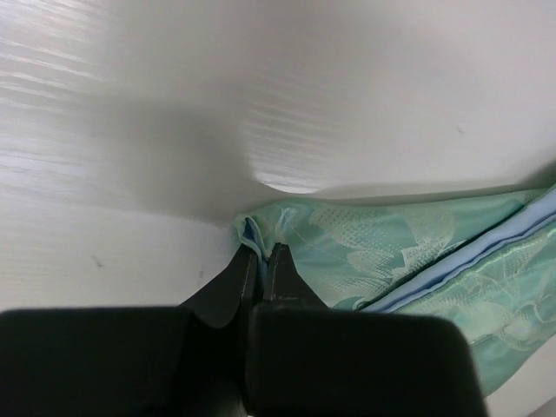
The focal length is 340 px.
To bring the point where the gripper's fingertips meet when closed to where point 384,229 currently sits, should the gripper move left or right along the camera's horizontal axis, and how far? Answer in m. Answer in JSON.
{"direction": "right", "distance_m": 0.060}

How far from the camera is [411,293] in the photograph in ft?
0.671

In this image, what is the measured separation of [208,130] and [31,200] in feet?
0.216

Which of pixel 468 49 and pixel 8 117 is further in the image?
pixel 468 49

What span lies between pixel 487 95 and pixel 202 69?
12.0cm

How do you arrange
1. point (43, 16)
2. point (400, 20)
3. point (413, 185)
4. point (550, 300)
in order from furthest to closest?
point (550, 300), point (413, 185), point (400, 20), point (43, 16)

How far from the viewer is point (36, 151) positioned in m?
0.108

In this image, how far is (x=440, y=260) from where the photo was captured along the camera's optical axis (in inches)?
7.99

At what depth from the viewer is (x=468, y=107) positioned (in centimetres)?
14.6

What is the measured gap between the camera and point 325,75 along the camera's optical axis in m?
0.119

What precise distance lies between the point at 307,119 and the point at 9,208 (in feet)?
0.359

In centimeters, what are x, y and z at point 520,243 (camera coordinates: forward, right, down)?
(20.6, 14.8, 1.9)

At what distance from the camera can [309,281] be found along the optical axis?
17.8cm

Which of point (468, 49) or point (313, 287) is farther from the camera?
point (313, 287)

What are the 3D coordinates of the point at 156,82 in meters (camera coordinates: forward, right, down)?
(0.105, -0.037, -0.040)

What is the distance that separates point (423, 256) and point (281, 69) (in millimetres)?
137

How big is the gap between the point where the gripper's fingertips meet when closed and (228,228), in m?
0.018

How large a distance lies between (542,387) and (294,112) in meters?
0.680

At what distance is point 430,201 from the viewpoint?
178mm

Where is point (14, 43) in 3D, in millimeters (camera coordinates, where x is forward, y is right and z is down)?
(90, -70, -45)

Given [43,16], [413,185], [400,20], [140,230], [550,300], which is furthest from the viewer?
[550,300]

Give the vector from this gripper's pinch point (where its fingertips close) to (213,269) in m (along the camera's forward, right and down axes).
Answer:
(0.012, -0.024, 0.011)

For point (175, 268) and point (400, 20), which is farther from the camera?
point (175, 268)

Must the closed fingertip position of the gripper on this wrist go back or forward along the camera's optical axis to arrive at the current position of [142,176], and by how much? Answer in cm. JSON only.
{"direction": "back", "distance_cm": 2.6}

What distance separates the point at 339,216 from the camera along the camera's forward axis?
0.526 feet

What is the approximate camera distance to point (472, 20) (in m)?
0.122
